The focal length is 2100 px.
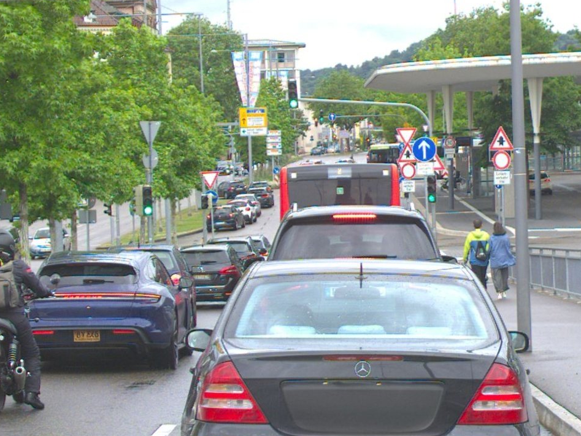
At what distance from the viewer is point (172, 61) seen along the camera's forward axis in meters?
68.8

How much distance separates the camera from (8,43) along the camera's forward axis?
130 feet

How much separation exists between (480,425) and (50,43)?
29.8m

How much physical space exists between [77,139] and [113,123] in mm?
9174

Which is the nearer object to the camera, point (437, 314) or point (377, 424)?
point (377, 424)

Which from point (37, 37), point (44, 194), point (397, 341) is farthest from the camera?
point (44, 194)

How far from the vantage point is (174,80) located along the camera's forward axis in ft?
225

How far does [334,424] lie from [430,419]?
427 mm

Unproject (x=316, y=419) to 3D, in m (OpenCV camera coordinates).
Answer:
(0.11, 0.85, 8.91)

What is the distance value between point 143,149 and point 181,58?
12299mm

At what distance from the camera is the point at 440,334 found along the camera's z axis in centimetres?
975

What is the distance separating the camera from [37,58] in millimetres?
39022

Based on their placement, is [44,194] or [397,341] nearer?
[397,341]

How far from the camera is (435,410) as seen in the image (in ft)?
29.7

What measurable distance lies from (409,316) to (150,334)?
568 inches

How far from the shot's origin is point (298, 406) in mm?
9187

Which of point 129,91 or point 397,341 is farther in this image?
point 129,91

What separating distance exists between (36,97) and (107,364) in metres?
16.8

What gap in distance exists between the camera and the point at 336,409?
9222 millimetres

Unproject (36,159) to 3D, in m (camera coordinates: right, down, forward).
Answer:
(-4.75, -1.08, 39.52)

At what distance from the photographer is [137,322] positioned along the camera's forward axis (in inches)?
931

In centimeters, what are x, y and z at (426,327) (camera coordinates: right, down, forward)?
(63, 50, 970)

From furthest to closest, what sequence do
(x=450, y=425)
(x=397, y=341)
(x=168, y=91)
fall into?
(x=168, y=91) > (x=397, y=341) > (x=450, y=425)
